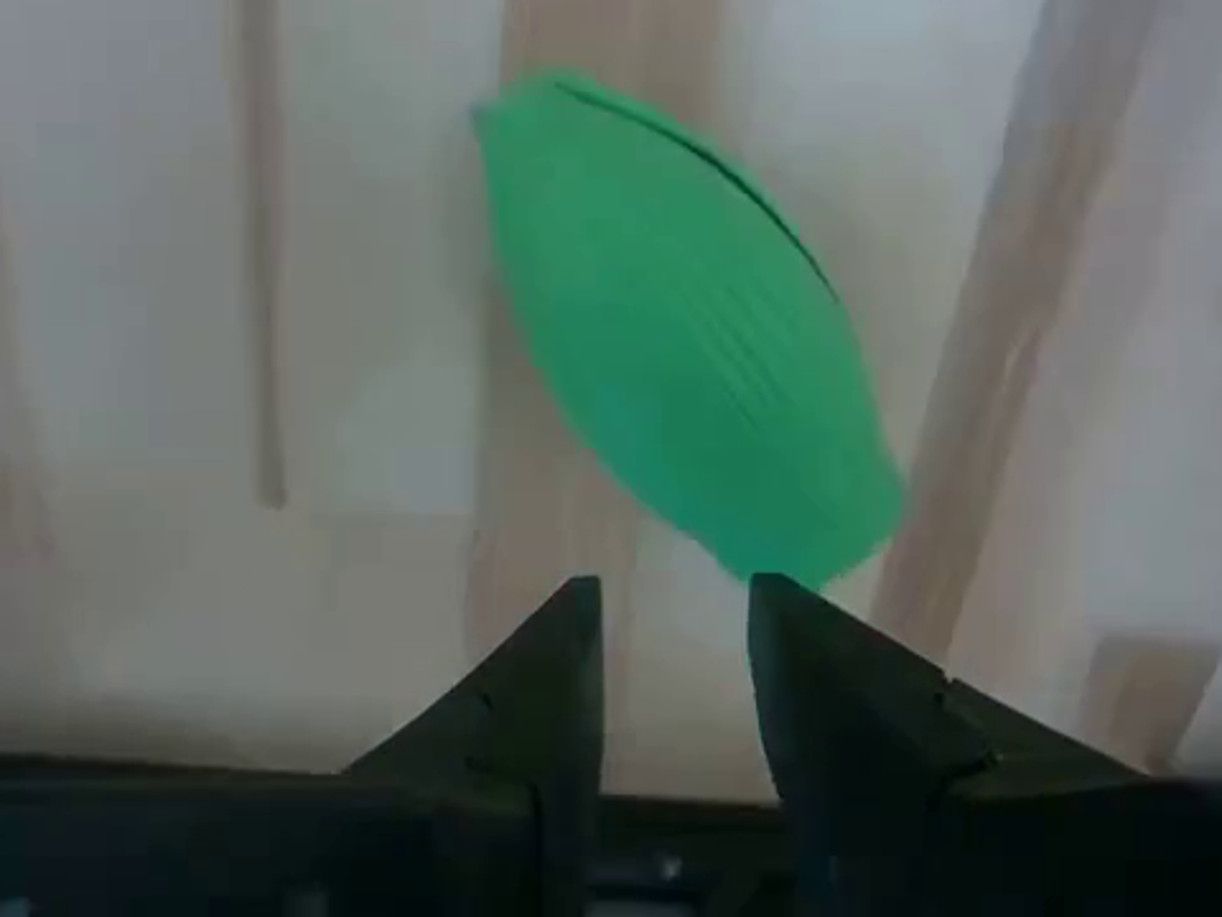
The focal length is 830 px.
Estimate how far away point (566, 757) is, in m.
0.07
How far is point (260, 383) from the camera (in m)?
0.16
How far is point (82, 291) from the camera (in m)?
0.15
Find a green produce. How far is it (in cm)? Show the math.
Pixel: (688, 332)
Edges: (518, 81), (845, 571)
Apparent size = √((845 - 518)² + (571 - 81)²) = 589 px
Physical size ≈ 8.9 cm
Distance from the camera = focal length × physical size / apparent size = 830 × 8.9 / 589 = 12.5 cm
